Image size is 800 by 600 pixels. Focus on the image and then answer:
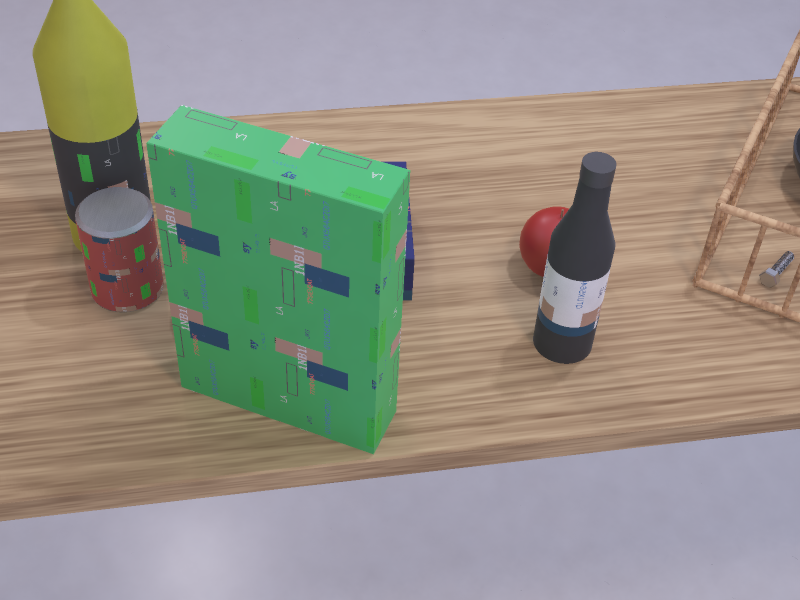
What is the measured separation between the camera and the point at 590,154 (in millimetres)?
1024

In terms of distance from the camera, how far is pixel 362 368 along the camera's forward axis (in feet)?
3.260

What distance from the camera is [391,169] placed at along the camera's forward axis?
0.897 m

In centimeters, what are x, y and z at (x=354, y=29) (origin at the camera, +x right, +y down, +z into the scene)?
(-12.6, -74.6, 322.1)

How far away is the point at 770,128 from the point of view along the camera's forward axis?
143.3 centimetres

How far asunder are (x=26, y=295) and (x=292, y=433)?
1.083ft

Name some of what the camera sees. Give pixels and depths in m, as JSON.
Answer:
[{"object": "bolt", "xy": [774, 272], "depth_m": 1.238}, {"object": "can", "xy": [120, 249], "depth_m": 1.120}]

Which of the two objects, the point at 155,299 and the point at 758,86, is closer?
the point at 155,299

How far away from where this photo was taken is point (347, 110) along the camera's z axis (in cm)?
144.0

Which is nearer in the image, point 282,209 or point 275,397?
point 282,209

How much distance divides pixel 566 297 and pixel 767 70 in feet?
7.582

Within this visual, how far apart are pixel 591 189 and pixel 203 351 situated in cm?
37.8

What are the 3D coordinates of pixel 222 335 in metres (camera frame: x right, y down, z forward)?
(-0.158, 0.032, 1.038)

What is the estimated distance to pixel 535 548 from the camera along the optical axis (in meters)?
2.073

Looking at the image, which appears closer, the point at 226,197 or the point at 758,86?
the point at 226,197

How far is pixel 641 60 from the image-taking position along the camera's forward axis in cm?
316.9

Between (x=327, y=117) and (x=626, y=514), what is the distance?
106.1 centimetres

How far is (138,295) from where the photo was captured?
1.170m
